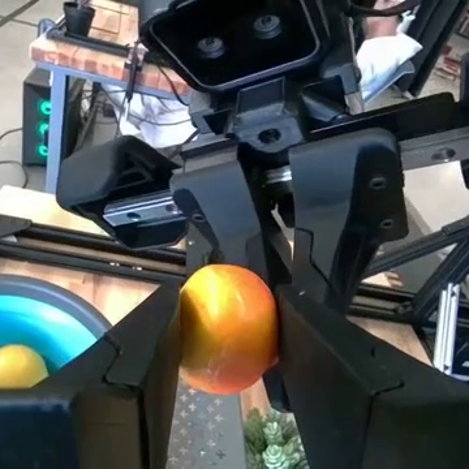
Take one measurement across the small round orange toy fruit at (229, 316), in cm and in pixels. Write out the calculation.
True span ≈ 3.0 cm
Edge pixels: (229, 266), (229, 392)
Span in the image = 392 - 266 = 126 px
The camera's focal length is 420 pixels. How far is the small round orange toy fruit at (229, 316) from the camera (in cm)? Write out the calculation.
Depth = focal length · true span / span in the image = 420 · 3.0 / 126 = 10.0 cm
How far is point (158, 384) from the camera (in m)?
0.071
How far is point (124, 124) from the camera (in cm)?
222.5
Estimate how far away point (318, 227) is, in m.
0.129
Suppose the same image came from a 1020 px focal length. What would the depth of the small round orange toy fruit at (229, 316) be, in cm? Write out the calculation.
Depth = focal length · true span / span in the image = 1020 · 3.0 / 126 = 24.3 cm
